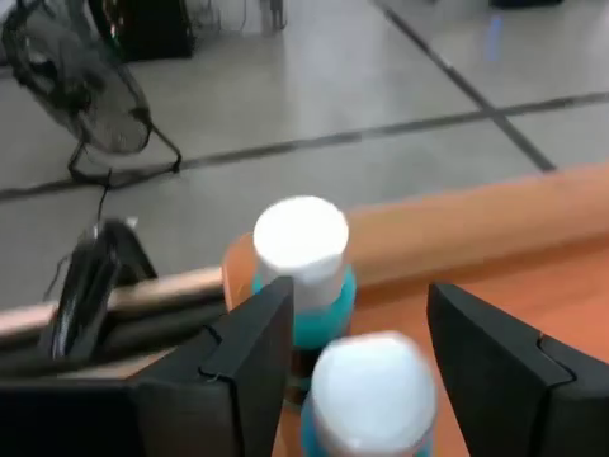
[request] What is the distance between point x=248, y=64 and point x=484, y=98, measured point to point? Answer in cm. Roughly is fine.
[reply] 128 cm
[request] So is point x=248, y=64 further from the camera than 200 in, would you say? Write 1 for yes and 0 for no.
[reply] 0
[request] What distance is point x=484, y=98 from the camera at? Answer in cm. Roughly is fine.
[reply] 200 cm
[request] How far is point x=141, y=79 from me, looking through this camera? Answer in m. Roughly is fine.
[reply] 2.22 m
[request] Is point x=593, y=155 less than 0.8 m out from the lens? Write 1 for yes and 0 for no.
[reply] 0
